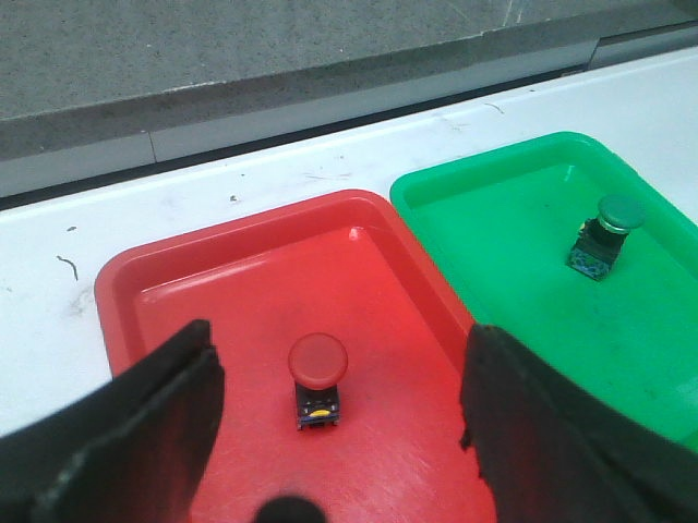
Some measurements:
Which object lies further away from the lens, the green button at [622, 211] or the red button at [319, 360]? The green button
